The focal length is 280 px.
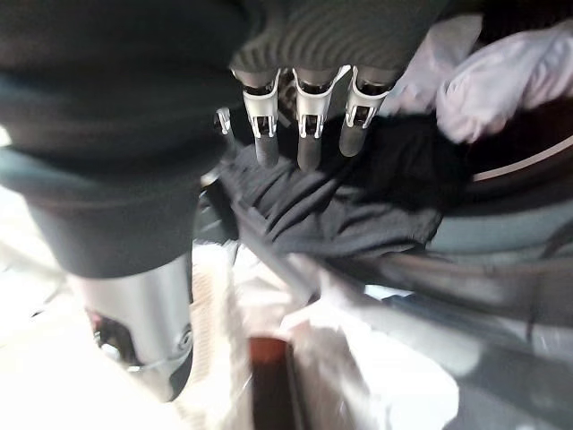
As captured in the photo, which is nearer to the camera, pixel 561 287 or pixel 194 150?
pixel 194 150

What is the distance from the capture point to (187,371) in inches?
3.77

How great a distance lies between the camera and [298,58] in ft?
0.225

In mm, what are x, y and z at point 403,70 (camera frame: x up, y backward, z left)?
(45, -81, -37)

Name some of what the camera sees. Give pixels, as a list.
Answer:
- dark garment [359,206]

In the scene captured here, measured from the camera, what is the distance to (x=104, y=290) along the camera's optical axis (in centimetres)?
7.2

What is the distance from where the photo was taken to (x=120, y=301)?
0.242 ft

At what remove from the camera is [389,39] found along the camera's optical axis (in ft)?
0.211

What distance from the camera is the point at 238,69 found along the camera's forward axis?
73 millimetres

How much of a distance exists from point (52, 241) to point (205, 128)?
4.2 centimetres

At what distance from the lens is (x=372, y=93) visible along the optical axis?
113 mm

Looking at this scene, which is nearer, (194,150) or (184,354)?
(194,150)

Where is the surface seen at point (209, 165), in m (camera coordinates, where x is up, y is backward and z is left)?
(0.015, -0.065, 0.014)

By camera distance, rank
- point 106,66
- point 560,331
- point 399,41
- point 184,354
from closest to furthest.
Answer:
point 106,66 < point 399,41 < point 184,354 < point 560,331

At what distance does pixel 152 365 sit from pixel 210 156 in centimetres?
6.5

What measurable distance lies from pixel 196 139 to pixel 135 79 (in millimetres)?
18

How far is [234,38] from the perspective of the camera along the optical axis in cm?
5.1

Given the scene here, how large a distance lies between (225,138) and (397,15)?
0.146 feet
